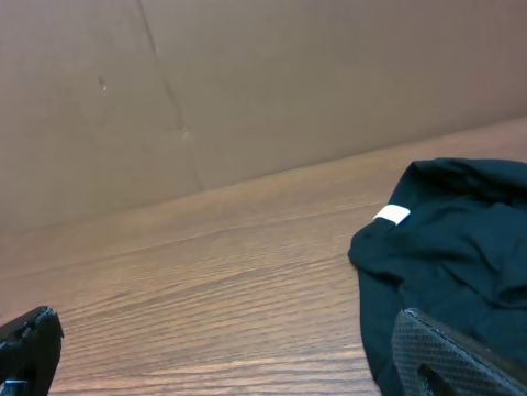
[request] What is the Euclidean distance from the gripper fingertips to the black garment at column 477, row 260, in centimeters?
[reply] 28.3
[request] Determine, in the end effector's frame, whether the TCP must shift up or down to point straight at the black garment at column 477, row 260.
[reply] down
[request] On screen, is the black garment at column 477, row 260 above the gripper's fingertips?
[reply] yes
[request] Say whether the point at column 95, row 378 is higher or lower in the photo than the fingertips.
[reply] lower
